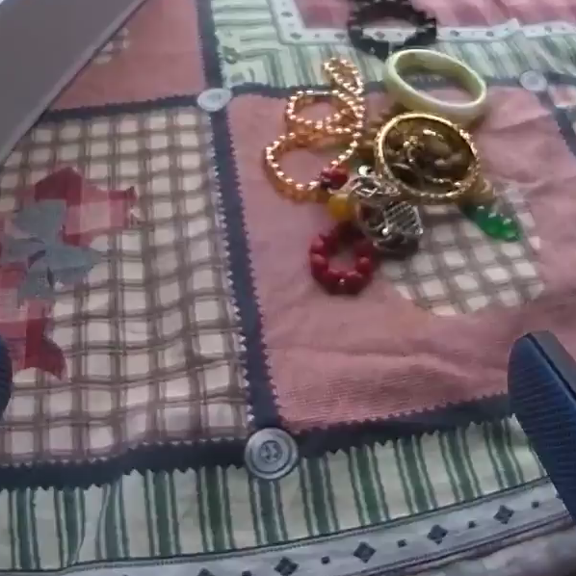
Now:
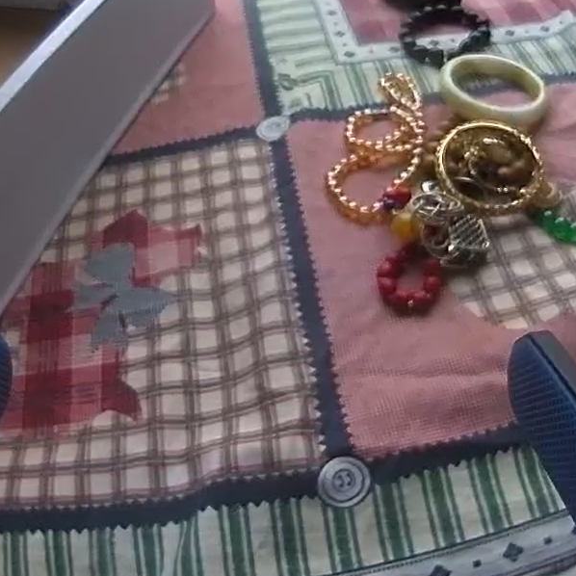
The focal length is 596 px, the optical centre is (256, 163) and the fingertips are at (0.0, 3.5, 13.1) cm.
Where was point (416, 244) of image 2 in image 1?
[351, 224]
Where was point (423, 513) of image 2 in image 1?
[348, 490]
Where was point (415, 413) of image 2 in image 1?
[343, 390]
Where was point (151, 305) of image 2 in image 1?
[81, 264]
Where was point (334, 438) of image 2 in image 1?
[262, 409]
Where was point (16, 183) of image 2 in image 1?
out of view
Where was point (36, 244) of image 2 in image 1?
out of view
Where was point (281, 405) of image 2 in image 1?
[210, 372]
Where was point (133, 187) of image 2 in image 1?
[69, 144]
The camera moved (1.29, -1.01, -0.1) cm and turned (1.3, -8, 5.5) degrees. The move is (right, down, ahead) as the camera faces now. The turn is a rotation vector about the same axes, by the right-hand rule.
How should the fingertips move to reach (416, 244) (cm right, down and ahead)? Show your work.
In image 1: (351, 224)
Lens distortion: too large to triangulate
Depth ≈ 31.2 cm
Right of the camera ≈ 8.6 cm
Down from the camera ≈ 4.4 cm
From the fingertips = (right, down, depth) - fingertips = (8.6, 4.4, 31.2) - (0.0, 3.5, 13.1) = (8.6, 0.9, 18.1) cm
If I closed now, would that point be between the fingertips? no
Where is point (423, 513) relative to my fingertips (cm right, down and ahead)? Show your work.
In image 1: (348, 490)
Lens distortion: too large to triangulate
Depth ≈ 21.6 cm
Right of the camera ≈ 7.1 cm
Down from the camera ≈ 15.0 cm
From the fingertips = (right, down, depth) - fingertips = (7.1, 15.0, 21.6) - (0.0, 3.5, 13.1) = (7.1, 11.5, 8.5) cm
If I closed now, would that point be between the fingertips? no
